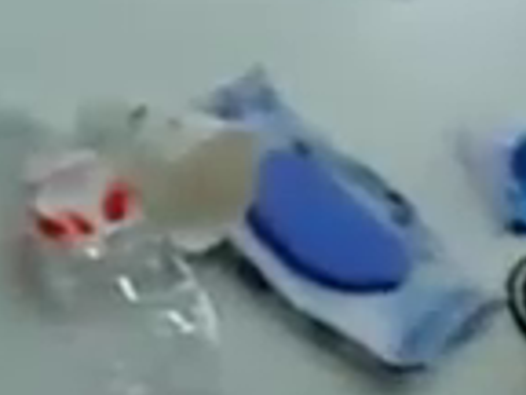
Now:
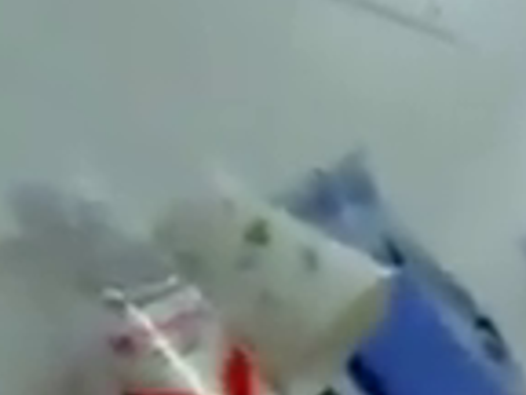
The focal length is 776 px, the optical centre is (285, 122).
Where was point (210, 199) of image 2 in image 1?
[115, 102]
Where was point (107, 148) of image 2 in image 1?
[55, 93]
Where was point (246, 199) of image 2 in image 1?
[134, 95]
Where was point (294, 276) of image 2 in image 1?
[161, 133]
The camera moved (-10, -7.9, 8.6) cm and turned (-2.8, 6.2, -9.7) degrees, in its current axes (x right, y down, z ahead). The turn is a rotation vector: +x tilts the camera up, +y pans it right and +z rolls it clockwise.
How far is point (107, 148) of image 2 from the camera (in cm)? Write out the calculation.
Match in image 1: (55, 93)
Lens distortion: too large to triangulate
Estimated depth ≈ 35.5 cm
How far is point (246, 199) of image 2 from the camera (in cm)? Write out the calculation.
Match in image 1: (134, 95)
Lens distortion: small
Corrected for the turn = (134, 95) rotated by (2.8, -6.2, 9.7) degrees = (55, 23)
Parallax in x = 55 - 246 = -191 px
Pixels from centre = 55 - 285 = -230 px
Depth = (focal length · move right - pixels from centre · move ahead) / parallax = (776 · (-10) - (-230) · 8.6) / (-191) = (-7760 - (-1978)) / (-191) = -5782 / (-191) = 30.3 cm
